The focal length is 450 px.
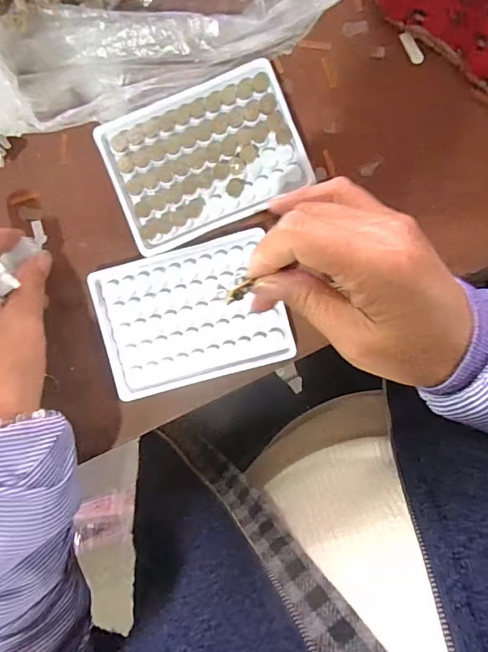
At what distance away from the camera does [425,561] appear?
234 millimetres

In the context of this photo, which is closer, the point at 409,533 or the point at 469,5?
the point at 409,533

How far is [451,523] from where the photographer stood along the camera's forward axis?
0.235 metres

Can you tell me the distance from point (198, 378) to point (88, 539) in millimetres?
567

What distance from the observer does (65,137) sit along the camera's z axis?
0.327 meters

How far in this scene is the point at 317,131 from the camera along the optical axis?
0.321 m

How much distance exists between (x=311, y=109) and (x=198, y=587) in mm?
314

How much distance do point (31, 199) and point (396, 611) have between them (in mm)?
348

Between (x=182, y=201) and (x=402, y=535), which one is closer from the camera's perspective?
(x=402, y=535)

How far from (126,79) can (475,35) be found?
0.788 feet

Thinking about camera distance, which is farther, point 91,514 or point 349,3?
point 91,514

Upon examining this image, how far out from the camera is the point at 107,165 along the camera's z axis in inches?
12.22

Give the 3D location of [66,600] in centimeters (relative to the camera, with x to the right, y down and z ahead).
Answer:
(-11.6, 17.9, 29.3)

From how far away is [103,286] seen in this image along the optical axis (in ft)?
1.061

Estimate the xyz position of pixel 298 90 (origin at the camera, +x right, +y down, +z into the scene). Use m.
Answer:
(0.039, -0.168, 0.321)

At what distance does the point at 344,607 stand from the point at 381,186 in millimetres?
268

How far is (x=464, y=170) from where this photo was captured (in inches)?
12.66

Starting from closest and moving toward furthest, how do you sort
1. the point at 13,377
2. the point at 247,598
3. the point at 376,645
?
the point at 376,645 → the point at 247,598 → the point at 13,377

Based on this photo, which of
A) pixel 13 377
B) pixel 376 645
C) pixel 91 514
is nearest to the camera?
pixel 376 645

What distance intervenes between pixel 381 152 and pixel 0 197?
0.924ft

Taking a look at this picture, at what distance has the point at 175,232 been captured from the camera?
313 mm

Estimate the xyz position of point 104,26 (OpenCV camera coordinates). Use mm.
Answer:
(-90, -192, 289)

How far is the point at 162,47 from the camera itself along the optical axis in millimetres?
290
